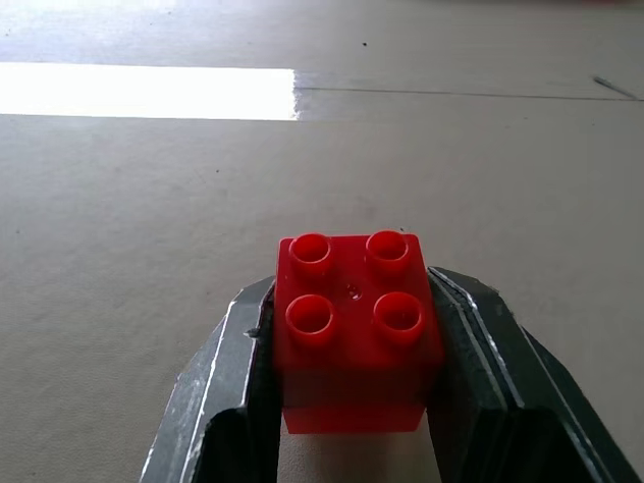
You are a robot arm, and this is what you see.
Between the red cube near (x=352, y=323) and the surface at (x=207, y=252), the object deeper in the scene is the surface at (x=207, y=252).
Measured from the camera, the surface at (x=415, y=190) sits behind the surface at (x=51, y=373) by 5.1 centimetres.
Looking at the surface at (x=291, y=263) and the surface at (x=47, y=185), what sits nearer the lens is the surface at (x=291, y=263).
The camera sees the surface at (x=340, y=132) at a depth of 17.6 centimetres.
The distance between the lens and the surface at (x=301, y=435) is 9.1 centimetres.
